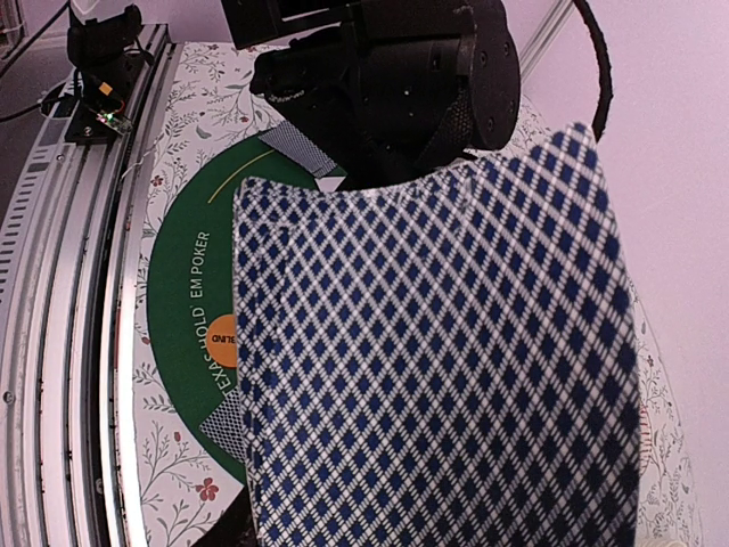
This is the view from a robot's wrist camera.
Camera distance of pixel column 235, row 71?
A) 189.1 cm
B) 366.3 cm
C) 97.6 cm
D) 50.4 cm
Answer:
D
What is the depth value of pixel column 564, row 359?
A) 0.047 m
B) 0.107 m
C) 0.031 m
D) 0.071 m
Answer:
A
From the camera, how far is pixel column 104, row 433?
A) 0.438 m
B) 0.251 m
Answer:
B
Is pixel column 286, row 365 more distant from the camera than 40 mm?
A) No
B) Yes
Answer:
B
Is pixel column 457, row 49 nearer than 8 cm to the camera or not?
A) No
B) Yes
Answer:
A
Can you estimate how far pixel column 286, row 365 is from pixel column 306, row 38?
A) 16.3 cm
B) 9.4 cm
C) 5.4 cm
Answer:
A
